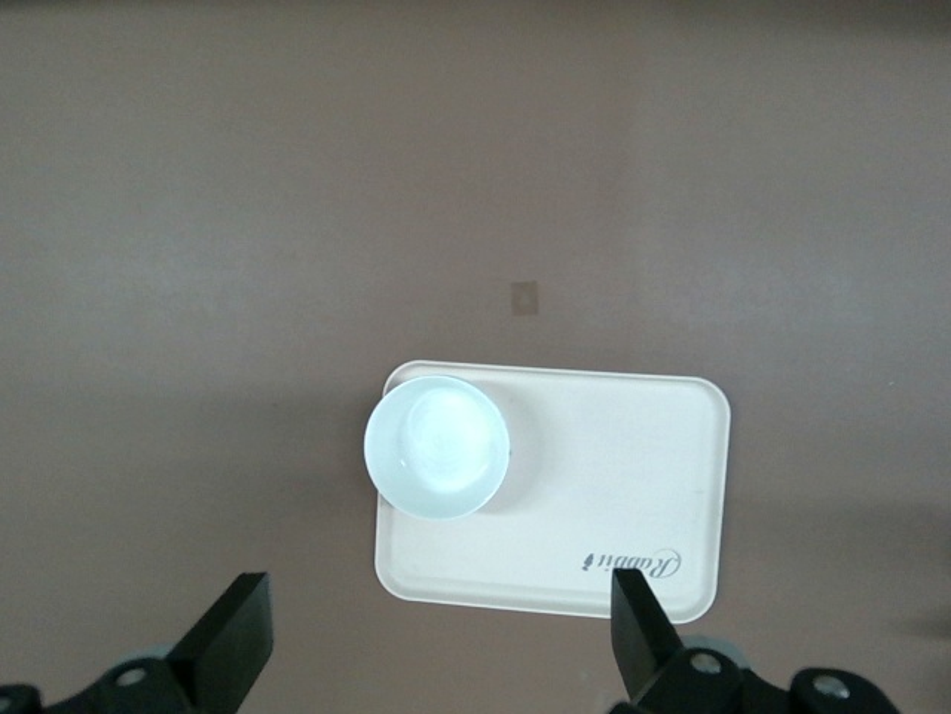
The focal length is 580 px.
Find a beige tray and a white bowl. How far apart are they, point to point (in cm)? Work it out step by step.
Beige tray: pixel (624, 476), depth: about 51.3 cm
White bowl: pixel (434, 445), depth: about 50.8 cm
Offset across the image: about 17.2 cm
Depth offset = 51.3 - 50.8 = 0.5 cm
Distance = sqrt(offset across the image^2 + depth offset^2) = sqrt(17.2^2 + 0.5^2) = 17.2 cm
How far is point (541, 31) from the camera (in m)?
0.504
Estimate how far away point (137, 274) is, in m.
0.539
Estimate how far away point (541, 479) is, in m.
0.519
